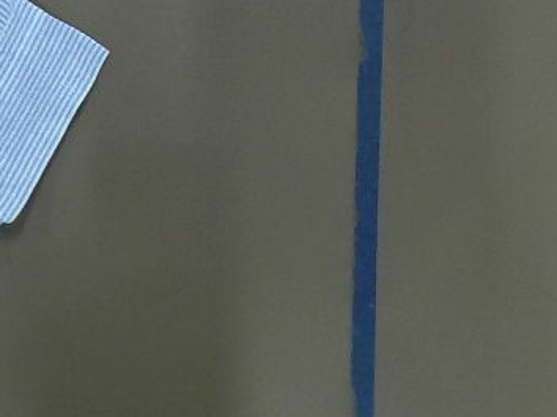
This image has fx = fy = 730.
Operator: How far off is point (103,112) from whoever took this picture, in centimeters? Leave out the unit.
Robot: 31
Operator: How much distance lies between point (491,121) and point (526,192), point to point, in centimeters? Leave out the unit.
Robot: 3
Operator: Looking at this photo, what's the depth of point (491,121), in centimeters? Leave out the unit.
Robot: 31
